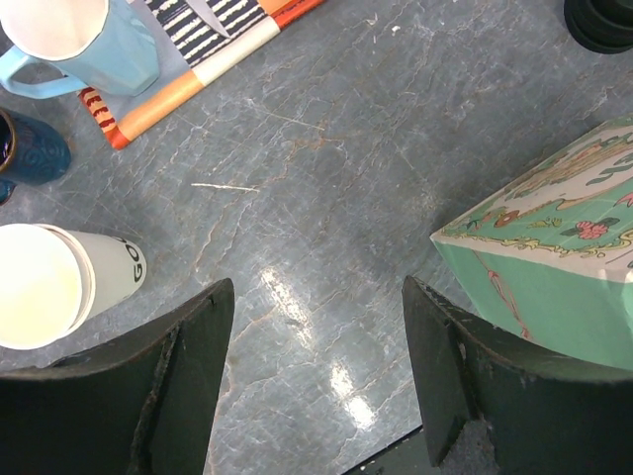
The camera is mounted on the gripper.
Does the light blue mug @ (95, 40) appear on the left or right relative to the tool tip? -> left
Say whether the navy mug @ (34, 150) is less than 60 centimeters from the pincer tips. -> Yes
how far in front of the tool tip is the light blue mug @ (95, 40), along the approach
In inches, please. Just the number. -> 8.1
